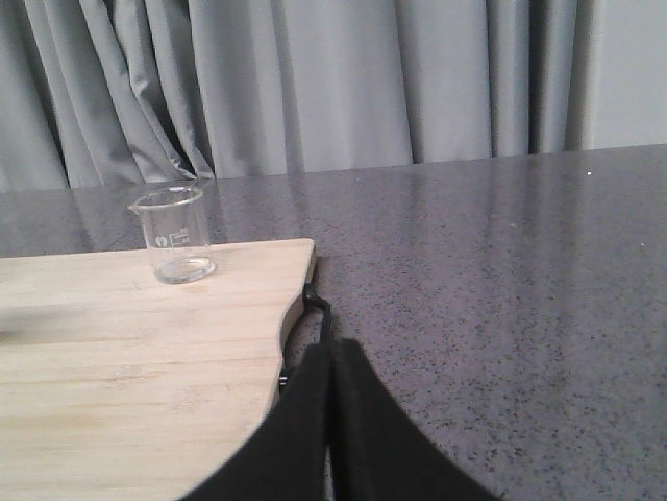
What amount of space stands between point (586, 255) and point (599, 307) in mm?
82

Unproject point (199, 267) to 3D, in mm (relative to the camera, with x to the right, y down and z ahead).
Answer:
(-103, 21, 384)

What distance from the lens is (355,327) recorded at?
0.326m

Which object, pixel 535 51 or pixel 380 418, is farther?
pixel 535 51

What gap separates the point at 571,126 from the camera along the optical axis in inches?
27.98

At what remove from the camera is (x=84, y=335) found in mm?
312

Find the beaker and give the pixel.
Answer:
[173,235]

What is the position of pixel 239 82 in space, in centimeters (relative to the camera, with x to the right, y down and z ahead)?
(-13.8, -22.0, 72.2)

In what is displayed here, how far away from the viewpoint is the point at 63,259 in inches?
17.41

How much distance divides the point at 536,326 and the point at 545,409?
76 millimetres

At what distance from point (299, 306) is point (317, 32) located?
490mm

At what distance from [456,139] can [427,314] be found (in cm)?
44.4

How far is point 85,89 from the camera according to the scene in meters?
0.718

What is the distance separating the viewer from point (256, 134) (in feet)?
2.480

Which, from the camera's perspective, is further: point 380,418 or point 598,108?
point 598,108

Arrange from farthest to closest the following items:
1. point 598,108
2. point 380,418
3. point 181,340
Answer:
point 598,108 > point 181,340 > point 380,418

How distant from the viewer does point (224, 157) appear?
2.447 feet

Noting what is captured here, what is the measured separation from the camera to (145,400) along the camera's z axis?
0.244 meters
